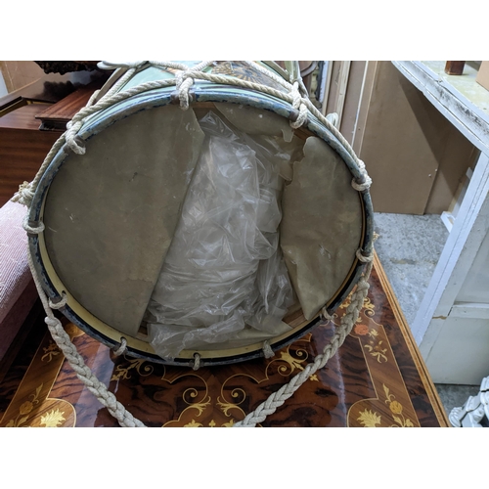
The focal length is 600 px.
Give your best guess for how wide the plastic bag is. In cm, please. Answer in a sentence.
The physical width of the plastic bag comes out to 14 cm.
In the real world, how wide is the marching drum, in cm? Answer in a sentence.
The marching drum is roughly 42 cm across.
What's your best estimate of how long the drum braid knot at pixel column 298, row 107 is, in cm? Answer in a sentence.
Judging from the image, the drum braid knot at pixel column 298, row 107 is about 5 cm long.
